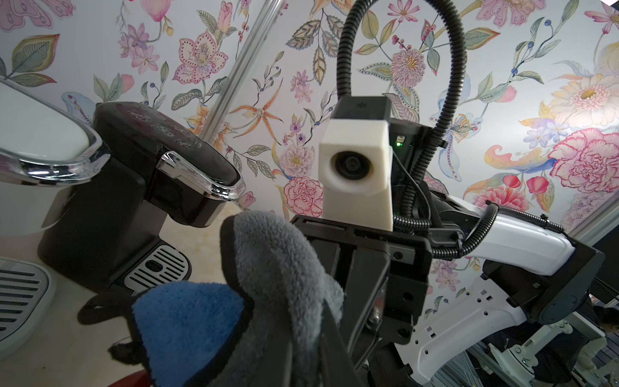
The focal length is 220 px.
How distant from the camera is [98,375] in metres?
0.254

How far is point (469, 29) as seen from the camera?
0.565 metres

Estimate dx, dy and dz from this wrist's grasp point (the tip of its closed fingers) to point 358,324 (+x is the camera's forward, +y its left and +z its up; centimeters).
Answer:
(0.8, -2.5, -1.0)

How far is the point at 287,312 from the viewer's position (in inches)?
3.19

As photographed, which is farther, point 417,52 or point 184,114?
point 184,114

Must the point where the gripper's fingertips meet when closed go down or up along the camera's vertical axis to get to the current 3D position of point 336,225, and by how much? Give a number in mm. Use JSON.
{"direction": "up", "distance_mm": 26}

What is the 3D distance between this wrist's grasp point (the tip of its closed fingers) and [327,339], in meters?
0.026

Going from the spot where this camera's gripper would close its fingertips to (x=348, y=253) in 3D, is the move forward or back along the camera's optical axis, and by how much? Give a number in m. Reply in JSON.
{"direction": "forward", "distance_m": 0.042}

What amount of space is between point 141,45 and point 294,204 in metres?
0.552

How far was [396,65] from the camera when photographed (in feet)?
2.047

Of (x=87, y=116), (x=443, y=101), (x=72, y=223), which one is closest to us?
(x=72, y=223)

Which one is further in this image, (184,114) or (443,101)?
(184,114)

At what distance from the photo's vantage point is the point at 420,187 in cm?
21.1

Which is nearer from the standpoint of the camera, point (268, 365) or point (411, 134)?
point (268, 365)

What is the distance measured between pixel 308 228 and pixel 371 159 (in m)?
0.073

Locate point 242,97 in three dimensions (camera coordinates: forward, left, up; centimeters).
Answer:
(76.8, 22.6, 30.1)

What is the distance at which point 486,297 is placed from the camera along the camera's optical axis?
34.2cm

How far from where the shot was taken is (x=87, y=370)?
0.252 meters

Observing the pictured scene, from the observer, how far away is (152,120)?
0.294 metres

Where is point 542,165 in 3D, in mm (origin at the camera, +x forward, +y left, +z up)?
(559, -609, 55)

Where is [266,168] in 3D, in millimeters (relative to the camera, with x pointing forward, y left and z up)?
(773, 143, 69)

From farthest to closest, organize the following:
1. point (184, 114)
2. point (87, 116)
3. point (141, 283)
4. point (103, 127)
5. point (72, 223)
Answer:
point (184, 114), point (87, 116), point (141, 283), point (72, 223), point (103, 127)

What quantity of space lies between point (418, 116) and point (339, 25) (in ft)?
1.144

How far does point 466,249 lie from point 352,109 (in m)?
0.203

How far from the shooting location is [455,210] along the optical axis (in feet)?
0.758

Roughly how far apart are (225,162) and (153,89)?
1.275 ft

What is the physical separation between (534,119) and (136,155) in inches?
33.43
